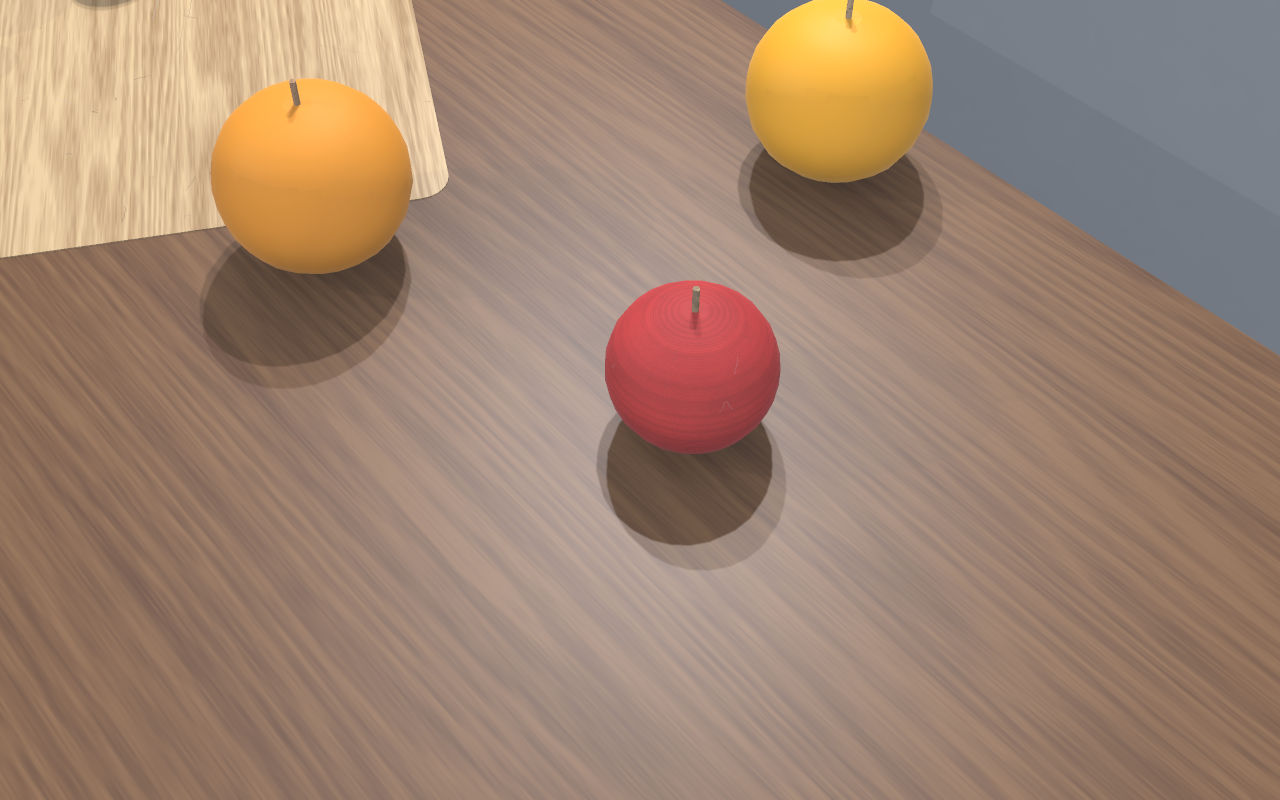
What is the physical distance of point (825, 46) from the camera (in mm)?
559

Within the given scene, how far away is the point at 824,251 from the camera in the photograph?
0.58 m

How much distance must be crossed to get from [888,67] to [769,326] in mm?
134

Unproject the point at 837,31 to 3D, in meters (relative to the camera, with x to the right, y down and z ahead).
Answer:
(0.078, -0.146, 0.562)

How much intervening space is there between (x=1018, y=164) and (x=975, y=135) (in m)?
0.04

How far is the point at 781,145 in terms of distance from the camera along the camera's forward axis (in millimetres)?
579

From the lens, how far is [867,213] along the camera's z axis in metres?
0.60

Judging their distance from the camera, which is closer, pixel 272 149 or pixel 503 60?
pixel 272 149

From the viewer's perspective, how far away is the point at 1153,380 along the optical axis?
0.54 meters

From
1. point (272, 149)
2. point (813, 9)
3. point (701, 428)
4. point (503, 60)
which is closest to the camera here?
point (701, 428)

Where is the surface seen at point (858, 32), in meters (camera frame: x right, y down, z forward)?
(0.086, -0.145, 0.561)

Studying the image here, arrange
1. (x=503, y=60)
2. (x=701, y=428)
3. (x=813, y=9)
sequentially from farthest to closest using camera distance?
1. (x=503, y=60)
2. (x=813, y=9)
3. (x=701, y=428)

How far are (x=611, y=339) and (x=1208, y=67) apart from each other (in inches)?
21.94

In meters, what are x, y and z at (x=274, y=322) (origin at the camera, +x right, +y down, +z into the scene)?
(-0.142, -0.030, 0.553)

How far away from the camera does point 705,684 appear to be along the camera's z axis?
45.0 centimetres

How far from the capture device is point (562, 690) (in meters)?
0.45

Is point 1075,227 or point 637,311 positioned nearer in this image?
point 637,311

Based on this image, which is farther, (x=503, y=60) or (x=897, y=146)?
(x=503, y=60)

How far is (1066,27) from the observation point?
3.098 feet

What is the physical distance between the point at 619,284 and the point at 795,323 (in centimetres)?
7.2

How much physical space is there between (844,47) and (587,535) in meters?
0.22

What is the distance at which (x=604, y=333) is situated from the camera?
1.806ft

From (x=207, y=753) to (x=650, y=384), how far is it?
181 mm
